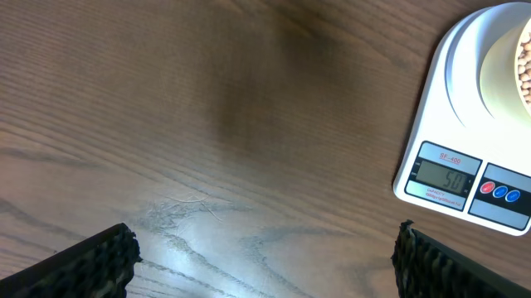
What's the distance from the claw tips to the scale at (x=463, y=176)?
25.8 cm.
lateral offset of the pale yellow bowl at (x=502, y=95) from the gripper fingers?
Right: 20.1 cm.
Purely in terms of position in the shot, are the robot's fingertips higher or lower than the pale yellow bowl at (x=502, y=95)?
Lower.
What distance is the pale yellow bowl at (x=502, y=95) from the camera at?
22.8 cm.
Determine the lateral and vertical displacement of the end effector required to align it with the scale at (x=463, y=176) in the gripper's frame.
Right: 19.4 cm, then down: 6.9 cm.
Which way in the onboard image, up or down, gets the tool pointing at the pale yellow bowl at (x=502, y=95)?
Up.
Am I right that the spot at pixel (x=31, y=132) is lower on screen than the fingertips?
No.
